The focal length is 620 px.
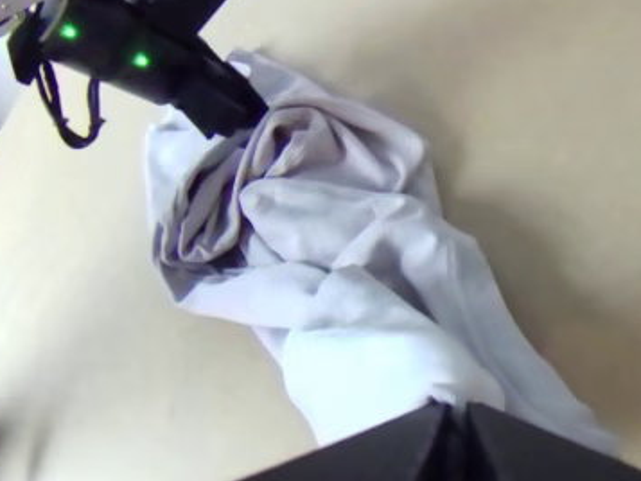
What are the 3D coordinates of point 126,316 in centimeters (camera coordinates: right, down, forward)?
(-16.9, 6.3, 51.3)

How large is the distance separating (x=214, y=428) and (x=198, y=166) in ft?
0.629

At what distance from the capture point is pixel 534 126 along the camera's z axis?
16.23 inches

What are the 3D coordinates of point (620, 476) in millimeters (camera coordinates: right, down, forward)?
(32, 26, 58)

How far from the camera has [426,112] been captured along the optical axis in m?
0.462

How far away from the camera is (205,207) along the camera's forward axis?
1.464 ft

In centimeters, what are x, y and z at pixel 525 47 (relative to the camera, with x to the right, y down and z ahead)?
(15.6, -15.4, 45.0)

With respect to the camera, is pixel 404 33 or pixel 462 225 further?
pixel 404 33

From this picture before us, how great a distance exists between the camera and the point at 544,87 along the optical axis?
1.391ft

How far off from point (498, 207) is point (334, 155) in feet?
0.384

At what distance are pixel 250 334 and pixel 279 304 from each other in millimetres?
88

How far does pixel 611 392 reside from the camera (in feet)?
1.016

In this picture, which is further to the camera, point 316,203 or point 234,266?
point 234,266

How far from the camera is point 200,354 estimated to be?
0.456m

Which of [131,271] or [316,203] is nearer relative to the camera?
[316,203]

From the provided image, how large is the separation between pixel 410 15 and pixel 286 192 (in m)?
0.243

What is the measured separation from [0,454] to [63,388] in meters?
0.115

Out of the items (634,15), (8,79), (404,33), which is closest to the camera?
(634,15)

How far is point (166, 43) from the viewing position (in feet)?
1.250

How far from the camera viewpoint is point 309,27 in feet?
1.902

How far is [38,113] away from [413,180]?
59.7 centimetres

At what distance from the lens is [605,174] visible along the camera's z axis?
37.0cm

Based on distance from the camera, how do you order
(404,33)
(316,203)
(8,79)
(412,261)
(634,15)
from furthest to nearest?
(8,79) > (404,33) > (634,15) > (316,203) > (412,261)
